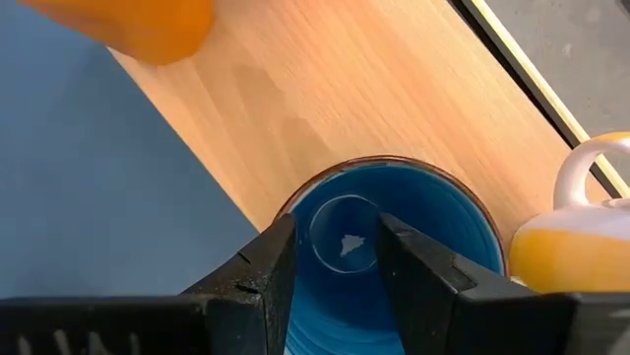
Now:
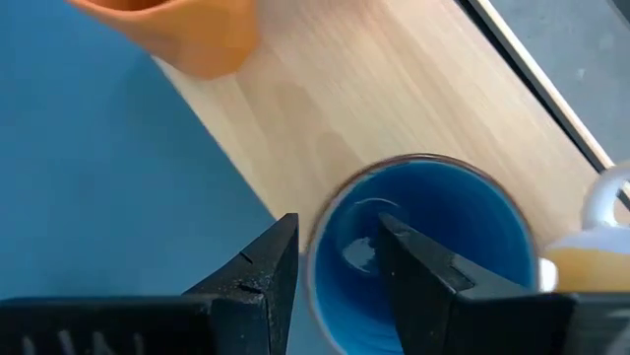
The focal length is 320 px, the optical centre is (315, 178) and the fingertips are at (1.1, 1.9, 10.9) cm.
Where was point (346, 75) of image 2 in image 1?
[310, 57]
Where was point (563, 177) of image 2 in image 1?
[540, 160]
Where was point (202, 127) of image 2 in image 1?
[159, 115]
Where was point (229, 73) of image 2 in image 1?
[186, 57]
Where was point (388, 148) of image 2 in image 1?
[357, 135]
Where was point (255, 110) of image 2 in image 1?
[213, 95]
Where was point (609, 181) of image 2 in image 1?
[583, 155]
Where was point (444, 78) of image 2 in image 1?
[416, 60]
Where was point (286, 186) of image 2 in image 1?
[250, 175]
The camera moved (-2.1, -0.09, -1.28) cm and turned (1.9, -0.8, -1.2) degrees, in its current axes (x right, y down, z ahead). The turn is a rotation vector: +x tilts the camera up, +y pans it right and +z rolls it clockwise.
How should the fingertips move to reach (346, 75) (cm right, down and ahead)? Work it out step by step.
Match in image 1: (310, 57)
Lens distortion: small
With the camera's turn undone = (310, 57) rotated by (-1.9, 0.8, 1.2) degrees = (317, 69)
Parallax in x = 317 - 346 = -29 px
Pixels from centre = 317 - 315 = 2 px
Depth = (focal length * move right - pixels from centre * move ahead) / parallax = (320 * (-2.1) - 2 * (-1.28)) / (-29) = (-672 - (-2.56)) / (-29) = -669.44 / (-29) = 23.1 cm
Right of the camera = (x - centre x) * depth / focal length = (346 - 315) * 23.1 / 320 = 2.2 cm
Down from the camera = (y - centre y) * depth / focal length = (75 - 178) * 23.1 / 320 = -7.4 cm
Offset = (right, down, depth) - fingertips = (2.2, -7.4, 23.1) - (1.1, 1.9, 10.9) = (1.1, -9.3, 12.2) cm
Between the fingers? no
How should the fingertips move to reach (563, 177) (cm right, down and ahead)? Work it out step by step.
Match in image 1: (540, 160)
Lens distortion: small
With the camera's turn undone = (540, 160) rotated by (-1.9, 0.8, 1.2) degrees = (547, 175)
Parallax in x = 547 - 563 = -16 px
Pixels from centre = 547 - 315 = 232 px
Depth = (focal length * move right - pixels from centre * move ahead) / parallax = (320 * (-2.1) - 232 * (-1.28)) / (-16) = (-672 - (-296.96)) / (-16) = -375.04 / (-16) = 23.4 cm
Right of the camera: about 18.4 cm
Down from the camera: about -0.1 cm
Offset = (right, down, depth) - fingertips = (18.4, -0.1, 23.4) - (1.1, 1.9, 10.9) = (17.3, -2.0, 12.5) cm
Between the fingers? no
